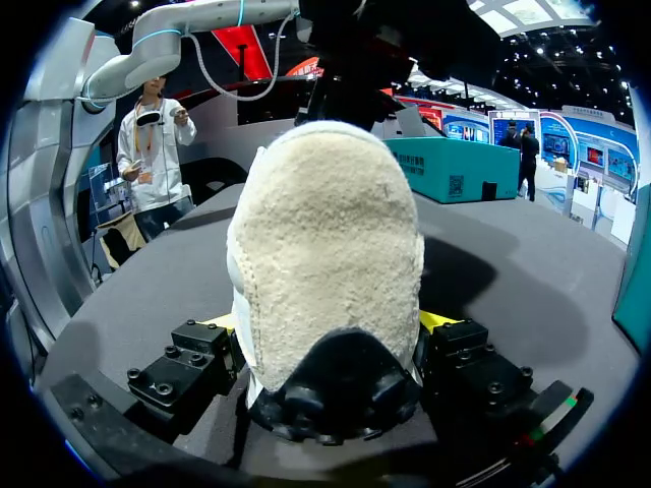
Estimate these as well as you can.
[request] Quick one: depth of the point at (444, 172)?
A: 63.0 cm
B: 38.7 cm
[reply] B
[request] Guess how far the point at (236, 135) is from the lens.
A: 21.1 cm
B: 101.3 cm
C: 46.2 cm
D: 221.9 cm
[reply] D
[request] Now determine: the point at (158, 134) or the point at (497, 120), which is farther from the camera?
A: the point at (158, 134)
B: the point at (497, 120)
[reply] B
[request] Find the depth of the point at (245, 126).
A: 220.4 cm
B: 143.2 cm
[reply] A
